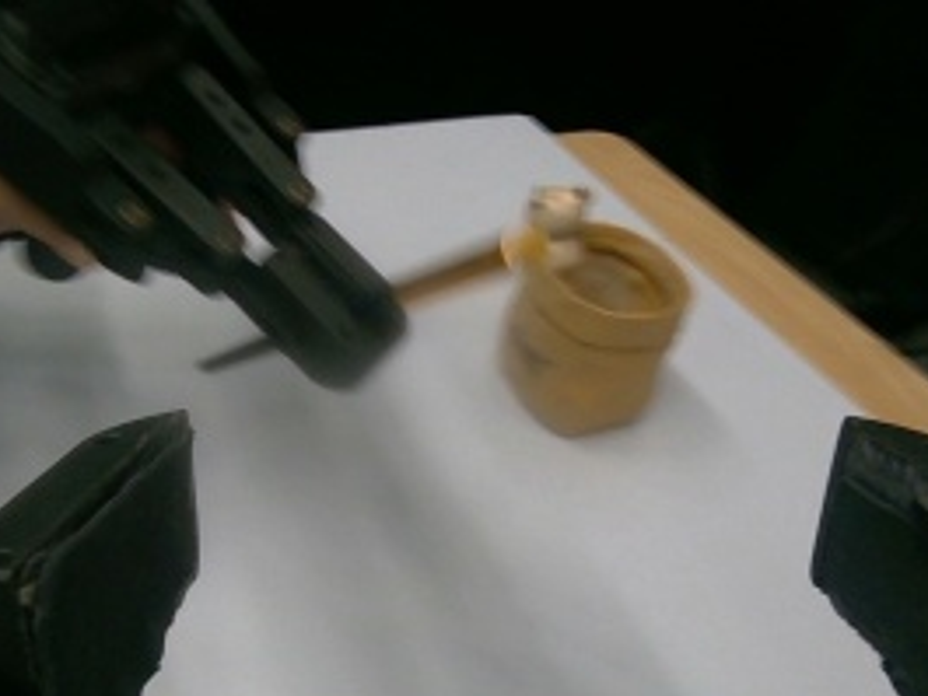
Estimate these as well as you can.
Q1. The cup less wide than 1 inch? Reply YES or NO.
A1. NO.

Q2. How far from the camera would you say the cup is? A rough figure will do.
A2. Estimated at 13 inches.

